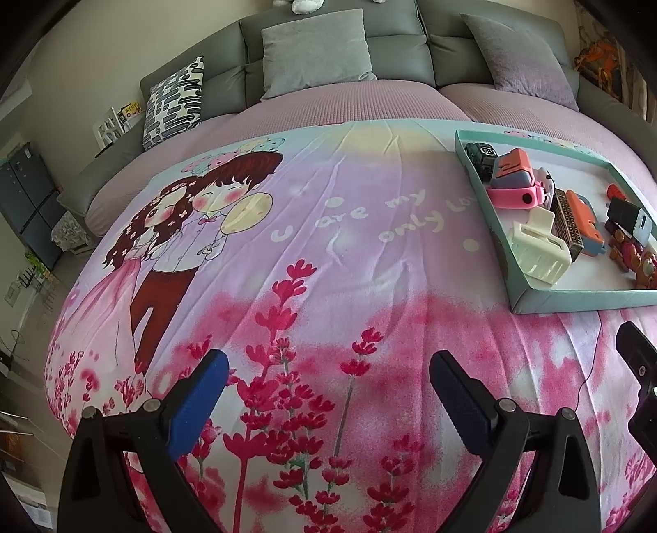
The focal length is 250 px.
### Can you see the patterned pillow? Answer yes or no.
Yes

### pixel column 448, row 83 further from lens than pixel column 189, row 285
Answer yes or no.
Yes

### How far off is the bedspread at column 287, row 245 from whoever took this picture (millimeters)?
214

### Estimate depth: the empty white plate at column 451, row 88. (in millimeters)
No empty white plate in this image

